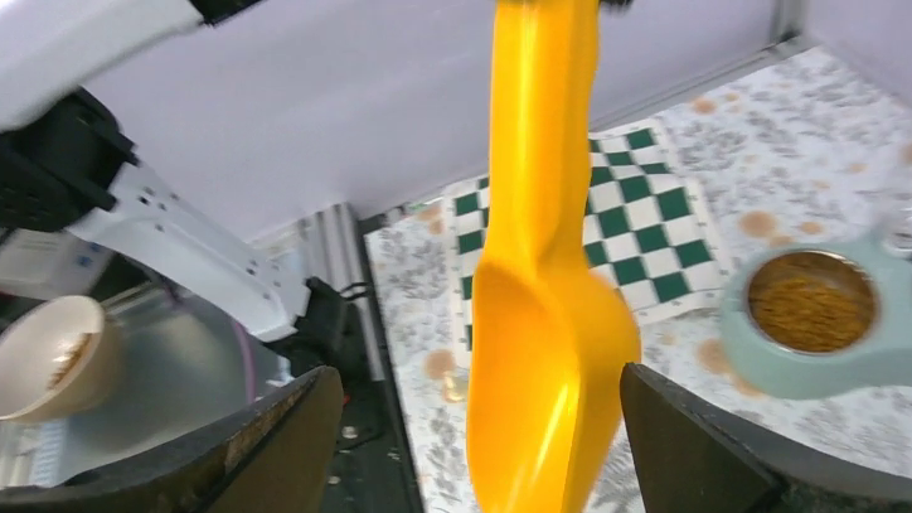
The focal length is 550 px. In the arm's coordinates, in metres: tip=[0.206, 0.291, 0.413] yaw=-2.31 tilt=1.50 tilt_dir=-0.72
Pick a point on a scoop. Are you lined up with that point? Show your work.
Scoop: pixel (557, 339)
Going straight down, the gripper lands at: (505, 418)
Gap right in the image ≈ 0.022 m
Gap up in the image ≈ 0.008 m
Image right, in the arm's axes = (cos(yaw), sin(yaw)) = (cos(-2.31), sin(-2.31)) = (-0.674, -0.739)
Image up, in the arm's axes = (-sin(yaw), cos(yaw)) = (0.739, -0.674)
Move = gap right × image right + gap up × image up = 0.022 × (-0.674, -0.739) + 0.008 × (0.739, -0.674) = (-0.009, -0.022) m
New position = tip + move = (0.206, 0.291) + (-0.009, -0.022) = (0.197, 0.269) m
Distance to move = √((-0.009)² + (-0.022)²) = 0.024 m
Lined up (within 0.02 m)? 0.024 ≥ 0.02, so no
